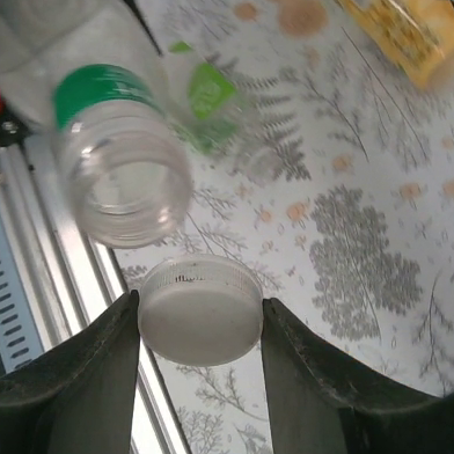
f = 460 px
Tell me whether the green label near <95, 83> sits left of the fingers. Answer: yes
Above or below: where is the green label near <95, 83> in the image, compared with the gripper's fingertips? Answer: above
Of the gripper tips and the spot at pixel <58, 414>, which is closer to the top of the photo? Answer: the gripper tips
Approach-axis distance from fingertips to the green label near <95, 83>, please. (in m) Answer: 0.052
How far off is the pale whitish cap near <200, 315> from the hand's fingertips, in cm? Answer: 1.4
